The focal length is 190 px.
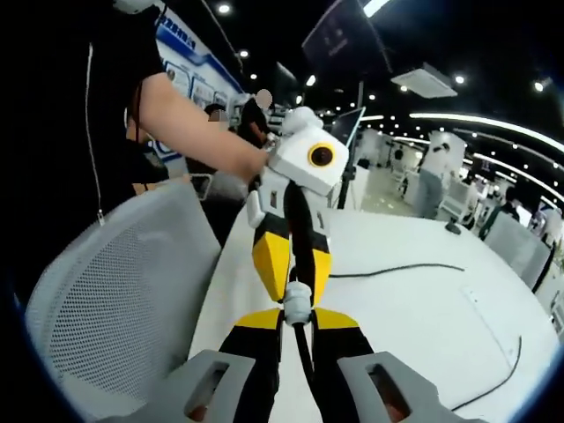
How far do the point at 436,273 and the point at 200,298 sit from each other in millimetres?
548

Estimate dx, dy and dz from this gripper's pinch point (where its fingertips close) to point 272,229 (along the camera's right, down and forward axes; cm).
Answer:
(-1.7, -5.3, 1.8)

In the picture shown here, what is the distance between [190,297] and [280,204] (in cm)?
21.8

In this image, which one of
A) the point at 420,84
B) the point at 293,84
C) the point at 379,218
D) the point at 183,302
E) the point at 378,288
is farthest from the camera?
the point at 420,84

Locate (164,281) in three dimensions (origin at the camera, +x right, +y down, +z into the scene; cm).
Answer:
(-17.6, 8.9, 21.0)

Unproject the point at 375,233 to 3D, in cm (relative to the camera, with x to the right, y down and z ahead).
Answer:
(27.0, 4.8, 53.8)

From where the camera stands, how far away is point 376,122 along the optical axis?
4974 mm

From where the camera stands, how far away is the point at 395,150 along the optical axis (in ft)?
15.742

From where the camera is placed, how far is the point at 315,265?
0.147m

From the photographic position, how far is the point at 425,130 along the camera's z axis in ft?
13.844

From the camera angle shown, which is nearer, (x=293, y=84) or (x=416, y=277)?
(x=416, y=277)

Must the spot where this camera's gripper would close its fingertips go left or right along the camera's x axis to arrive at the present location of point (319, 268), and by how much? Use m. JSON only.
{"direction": "right", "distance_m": 0.021}

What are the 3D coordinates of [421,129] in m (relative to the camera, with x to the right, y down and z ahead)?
(4.164, -2.792, 4.281)

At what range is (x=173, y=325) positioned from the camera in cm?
18.9

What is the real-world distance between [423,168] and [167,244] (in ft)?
13.118

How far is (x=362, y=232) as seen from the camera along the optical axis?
0.539 m

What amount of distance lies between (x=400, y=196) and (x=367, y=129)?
2398mm

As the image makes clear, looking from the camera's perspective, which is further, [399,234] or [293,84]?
[293,84]

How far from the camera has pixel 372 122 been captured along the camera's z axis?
503.1 centimetres

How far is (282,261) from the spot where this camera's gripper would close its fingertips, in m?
0.033

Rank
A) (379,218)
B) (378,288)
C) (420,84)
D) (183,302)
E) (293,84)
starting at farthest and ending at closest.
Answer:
1. (420,84)
2. (293,84)
3. (379,218)
4. (378,288)
5. (183,302)

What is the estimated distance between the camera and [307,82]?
398.6cm

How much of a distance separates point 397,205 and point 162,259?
13.978 ft

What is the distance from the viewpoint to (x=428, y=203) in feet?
9.461

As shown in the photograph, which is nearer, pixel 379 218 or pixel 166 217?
pixel 166 217

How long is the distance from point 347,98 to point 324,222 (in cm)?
580.3

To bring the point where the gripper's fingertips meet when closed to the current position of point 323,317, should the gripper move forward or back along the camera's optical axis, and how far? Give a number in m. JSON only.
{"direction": "back", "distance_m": 0.033}
